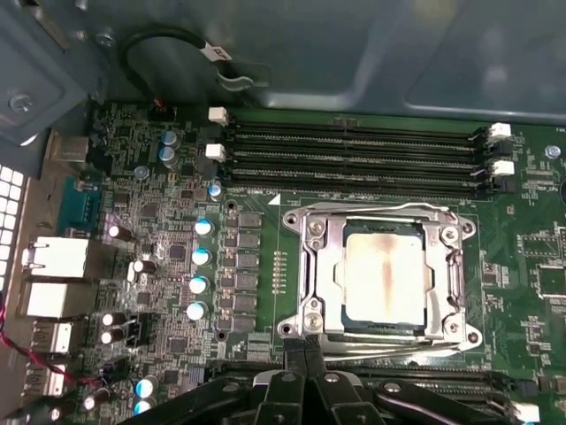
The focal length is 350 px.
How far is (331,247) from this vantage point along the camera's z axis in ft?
0.580

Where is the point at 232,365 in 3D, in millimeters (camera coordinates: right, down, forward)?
(-24, 71, 168)

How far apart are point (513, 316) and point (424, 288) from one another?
51mm

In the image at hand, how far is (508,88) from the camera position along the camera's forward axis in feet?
0.562

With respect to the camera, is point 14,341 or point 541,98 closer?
point 14,341

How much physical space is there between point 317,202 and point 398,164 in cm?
5.0

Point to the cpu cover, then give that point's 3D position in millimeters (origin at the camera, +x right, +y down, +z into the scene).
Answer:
(450, 266), at (86, 26, 177)

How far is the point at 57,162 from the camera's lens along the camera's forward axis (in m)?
0.166

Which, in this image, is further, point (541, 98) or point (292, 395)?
point (541, 98)

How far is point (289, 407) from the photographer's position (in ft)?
0.289

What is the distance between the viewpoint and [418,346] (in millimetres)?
172

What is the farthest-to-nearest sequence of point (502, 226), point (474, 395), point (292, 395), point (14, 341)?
1. point (502, 226)
2. point (474, 395)
3. point (14, 341)
4. point (292, 395)

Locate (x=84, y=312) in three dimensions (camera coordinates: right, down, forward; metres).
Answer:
(-0.093, 0.045, 0.165)

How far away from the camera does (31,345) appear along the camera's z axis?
155 mm

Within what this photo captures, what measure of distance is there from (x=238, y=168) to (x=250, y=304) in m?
0.071

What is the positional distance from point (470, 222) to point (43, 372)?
21.9cm

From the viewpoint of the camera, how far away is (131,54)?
153mm

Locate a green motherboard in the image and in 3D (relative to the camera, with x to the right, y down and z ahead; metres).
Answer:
[178,222], at (-0.054, 0.003, 0.184)

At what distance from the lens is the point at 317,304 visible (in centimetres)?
17.3
